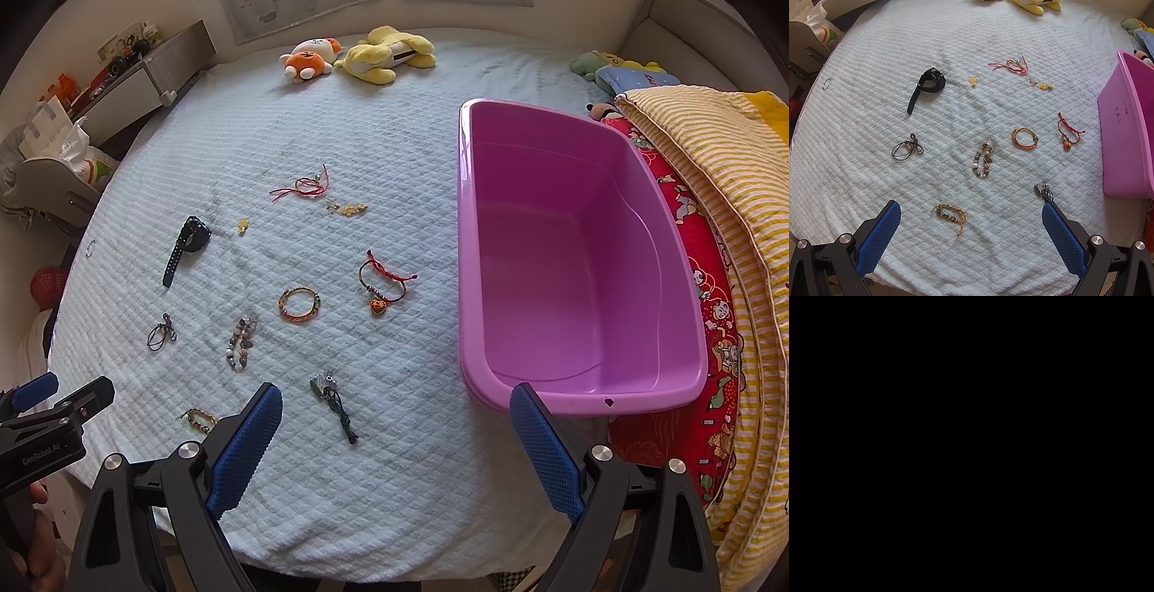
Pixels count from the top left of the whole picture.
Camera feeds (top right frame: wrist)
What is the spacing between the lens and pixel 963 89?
435mm

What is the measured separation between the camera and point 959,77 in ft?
1.46

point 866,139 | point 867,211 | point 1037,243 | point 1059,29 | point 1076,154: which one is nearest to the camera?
point 1037,243

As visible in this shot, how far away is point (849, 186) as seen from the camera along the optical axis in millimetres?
364

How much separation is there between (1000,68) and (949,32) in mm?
245

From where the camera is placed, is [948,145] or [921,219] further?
[948,145]

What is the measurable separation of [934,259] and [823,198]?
0.36 metres

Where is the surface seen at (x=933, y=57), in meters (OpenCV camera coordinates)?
(-0.115, -0.275, 0.477)

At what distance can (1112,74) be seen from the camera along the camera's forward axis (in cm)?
32.0

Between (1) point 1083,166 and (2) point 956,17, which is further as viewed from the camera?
(2) point 956,17

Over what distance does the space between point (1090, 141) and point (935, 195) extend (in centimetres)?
40.3

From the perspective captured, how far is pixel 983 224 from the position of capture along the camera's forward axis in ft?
1.09

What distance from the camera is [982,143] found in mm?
391

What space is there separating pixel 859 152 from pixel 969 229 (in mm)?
333

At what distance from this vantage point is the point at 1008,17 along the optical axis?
0.54 m

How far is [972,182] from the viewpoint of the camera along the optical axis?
0.36 m

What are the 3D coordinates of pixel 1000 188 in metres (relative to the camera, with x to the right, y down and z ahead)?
(0.059, 0.083, 0.359)
